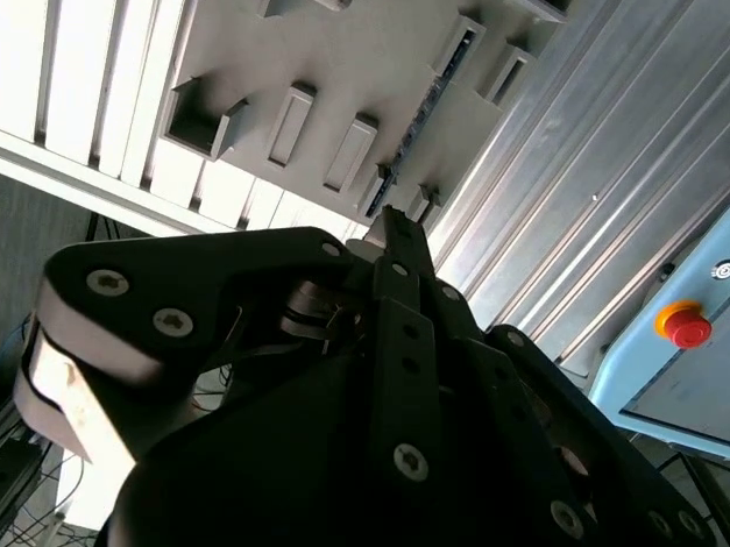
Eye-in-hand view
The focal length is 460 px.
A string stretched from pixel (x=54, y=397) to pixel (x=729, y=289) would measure 0.43 meters.
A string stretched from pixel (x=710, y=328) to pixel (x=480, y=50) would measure 0.27 meters.
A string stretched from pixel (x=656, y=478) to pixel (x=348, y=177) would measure 0.27 meters.
